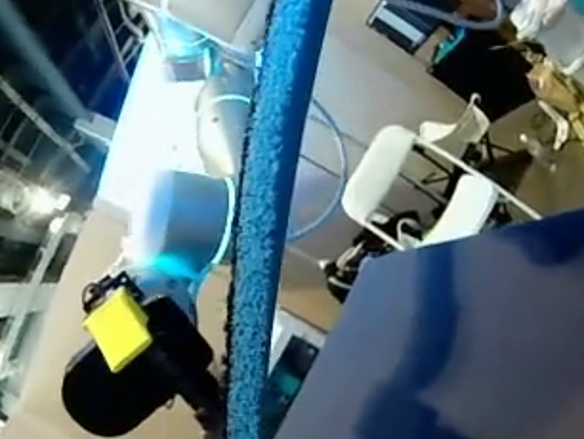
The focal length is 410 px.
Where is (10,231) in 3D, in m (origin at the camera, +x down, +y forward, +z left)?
(-0.018, 5.610, 4.674)

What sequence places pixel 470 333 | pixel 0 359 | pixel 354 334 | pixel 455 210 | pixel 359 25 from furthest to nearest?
pixel 0 359, pixel 359 25, pixel 455 210, pixel 354 334, pixel 470 333

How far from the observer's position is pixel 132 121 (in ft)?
5.708

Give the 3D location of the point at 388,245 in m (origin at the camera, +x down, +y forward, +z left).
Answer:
(0.097, 1.648, -0.401)

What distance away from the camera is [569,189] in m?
1.433

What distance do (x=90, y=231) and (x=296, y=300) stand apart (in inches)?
49.40

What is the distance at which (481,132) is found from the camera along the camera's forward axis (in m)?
1.737

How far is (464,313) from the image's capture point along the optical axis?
0.517m

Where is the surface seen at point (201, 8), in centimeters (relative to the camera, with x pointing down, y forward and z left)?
(-17.3, 28.7, 6.5)

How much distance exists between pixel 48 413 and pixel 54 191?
16.754ft

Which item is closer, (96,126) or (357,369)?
(357,369)

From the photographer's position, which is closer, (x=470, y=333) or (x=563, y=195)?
(x=470, y=333)

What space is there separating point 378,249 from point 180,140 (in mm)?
997

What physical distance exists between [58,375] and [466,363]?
2.504 m

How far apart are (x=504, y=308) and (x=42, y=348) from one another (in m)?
2.561

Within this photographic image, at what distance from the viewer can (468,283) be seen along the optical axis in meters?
0.547

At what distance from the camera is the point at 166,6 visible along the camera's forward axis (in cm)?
29.4

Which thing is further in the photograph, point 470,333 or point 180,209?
point 470,333

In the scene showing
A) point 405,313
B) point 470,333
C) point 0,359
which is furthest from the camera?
point 0,359

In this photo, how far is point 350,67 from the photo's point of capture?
2.315 m

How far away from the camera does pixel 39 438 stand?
1.962 m

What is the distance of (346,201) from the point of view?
5.377ft

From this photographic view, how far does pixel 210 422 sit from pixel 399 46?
2632mm
